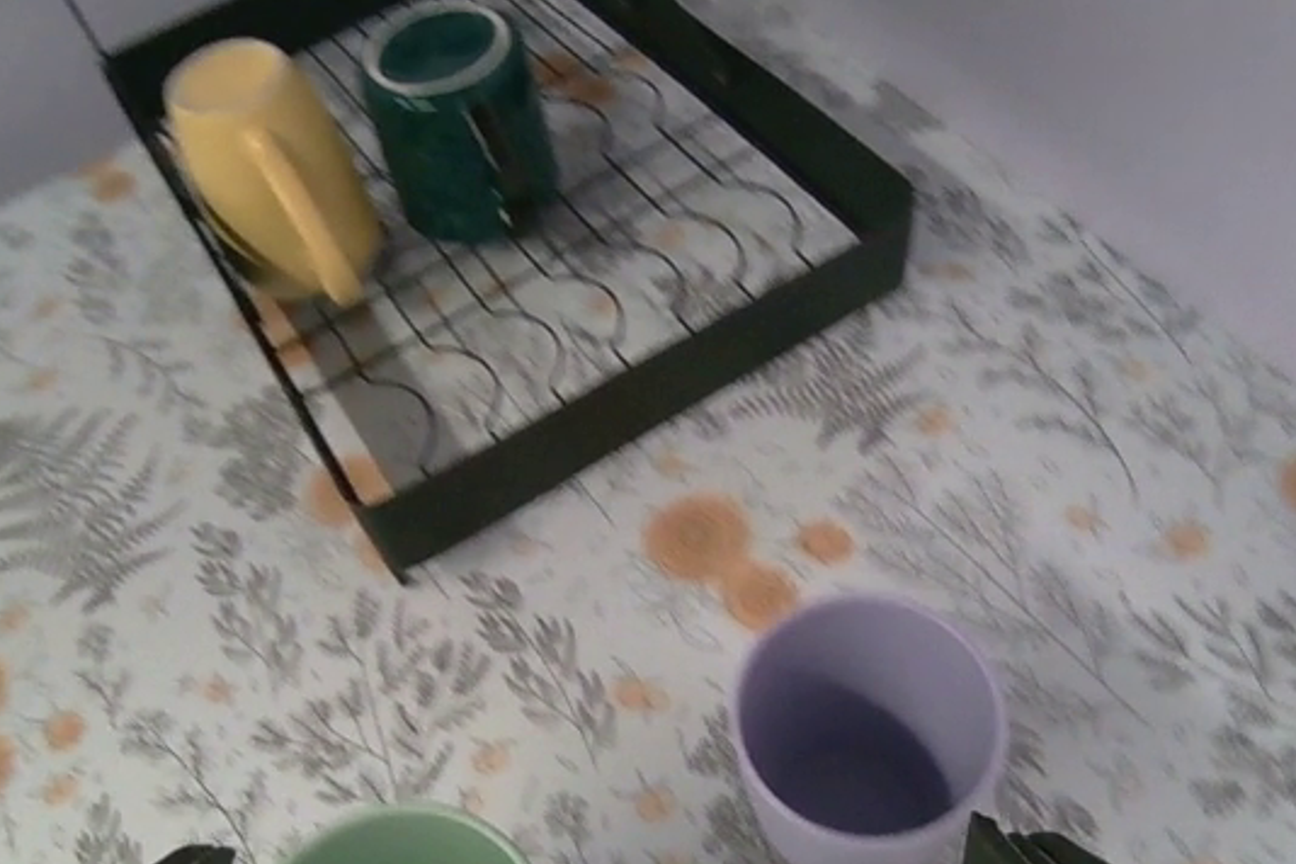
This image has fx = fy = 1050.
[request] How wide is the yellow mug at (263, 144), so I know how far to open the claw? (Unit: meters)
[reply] 0.074 meters
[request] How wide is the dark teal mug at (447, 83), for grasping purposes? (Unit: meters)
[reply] 0.081 meters
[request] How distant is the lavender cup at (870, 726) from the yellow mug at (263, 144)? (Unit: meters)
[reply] 0.364 meters
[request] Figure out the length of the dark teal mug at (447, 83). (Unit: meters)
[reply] 0.115 meters
